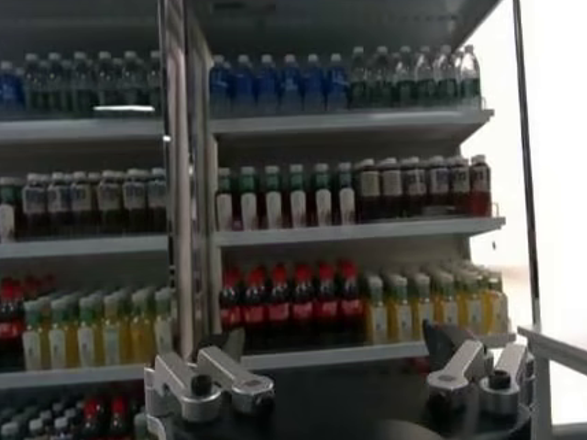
[INFO] depth reading for pixel (x=133, y=152): 158 centimetres
[INFO] pixel (x=557, y=304) depth from viewpoint: 188 centimetres
[INFO] camera-to-pixel (x=125, y=50) distance: 164 centimetres
[INFO] farther object (pixel (x=188, y=259) | pixel (x=317, y=114)): pixel (x=317, y=114)
[INFO] pixel (x=211, y=151) camera distance: 140 centimetres
[INFO] real distance pixel (x=211, y=151) to pixel (x=188, y=259): 36 centimetres
[INFO] pixel (x=349, y=2) depth estimate: 145 centimetres
